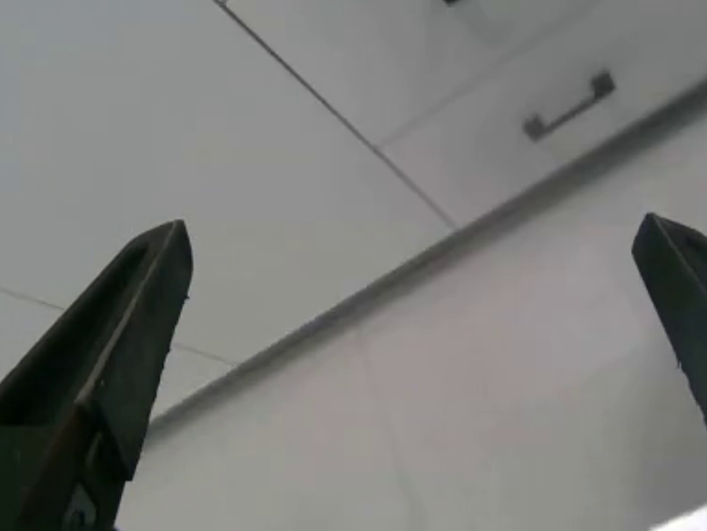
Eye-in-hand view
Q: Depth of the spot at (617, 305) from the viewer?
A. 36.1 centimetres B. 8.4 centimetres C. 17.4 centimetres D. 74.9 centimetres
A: D
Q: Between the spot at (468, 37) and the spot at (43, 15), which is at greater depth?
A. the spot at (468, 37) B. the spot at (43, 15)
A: A
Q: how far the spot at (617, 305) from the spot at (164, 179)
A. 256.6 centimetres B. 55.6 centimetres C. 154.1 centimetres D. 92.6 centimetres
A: B
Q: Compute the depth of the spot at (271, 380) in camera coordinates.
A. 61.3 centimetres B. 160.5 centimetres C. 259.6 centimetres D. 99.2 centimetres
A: D
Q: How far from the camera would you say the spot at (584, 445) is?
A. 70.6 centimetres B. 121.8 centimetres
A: A
